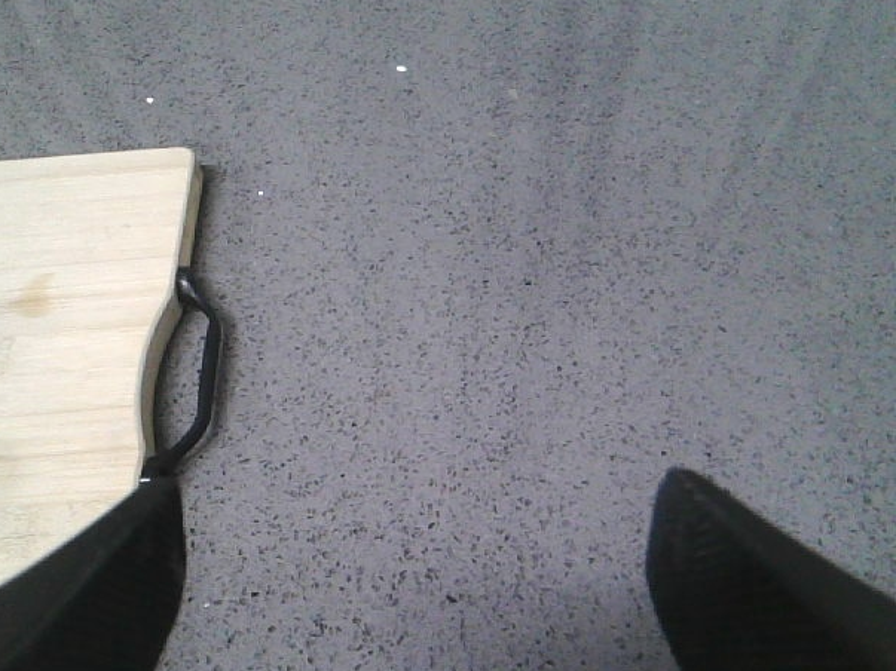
Input: How much approach distance remains between the fingertips and the cutting board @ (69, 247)? Give it in mm.
Output: 248 mm
Input: teleop check: sideways distance from claw to the cutting board? Give it in mm.
Output: left 169 mm
